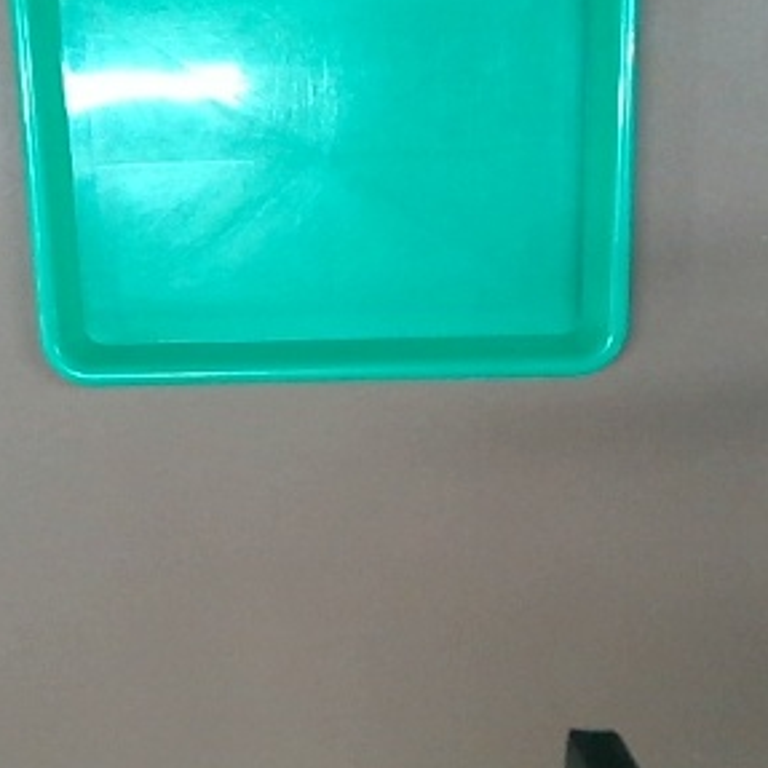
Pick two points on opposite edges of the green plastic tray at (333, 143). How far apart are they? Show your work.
Physical size ~ 33.3 cm
Opposite edges: (27, 157), (629, 136)
Size in the image = sqrt((629 - 27)**2 + (157 - 136)**2) = 602 px
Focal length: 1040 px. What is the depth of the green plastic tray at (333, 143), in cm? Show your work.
Distance from the camera = focal length * physical size / size in the image = 1040 * 33.3 / 602 = 57.5 cm
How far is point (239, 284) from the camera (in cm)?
61.5
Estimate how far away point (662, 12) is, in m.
0.574
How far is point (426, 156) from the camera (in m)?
0.594
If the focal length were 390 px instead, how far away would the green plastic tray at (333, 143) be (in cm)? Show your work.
Distance from the camera = focal length * physical size / size in the image = 390 * 33.3 / 602 = 21.6 cm
